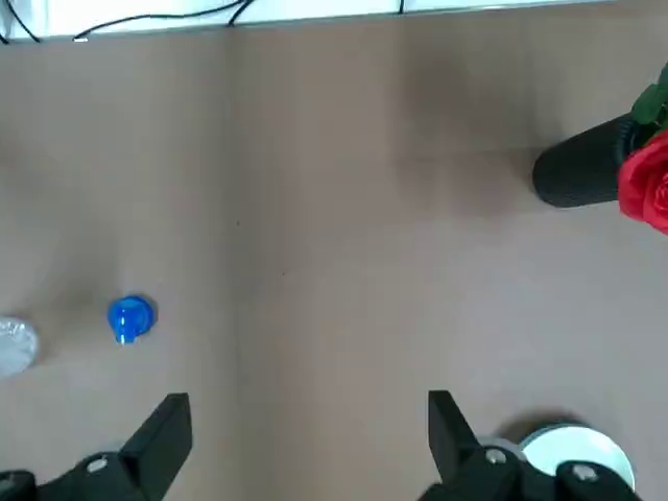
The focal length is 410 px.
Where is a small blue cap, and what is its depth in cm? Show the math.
Position in the image: (130, 317)
Edge pixels: (123, 298), (139, 335)
Span in pixels = √((139 − 123)² + (335 − 298)²) = 40 px
True span ≈ 6.2 cm
Distance = focal length × true span ÷ span in pixels = 410 × 6.2 ÷ 40 = 63.5 cm
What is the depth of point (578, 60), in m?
0.62
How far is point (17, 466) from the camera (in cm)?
62.3
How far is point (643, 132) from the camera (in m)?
0.42
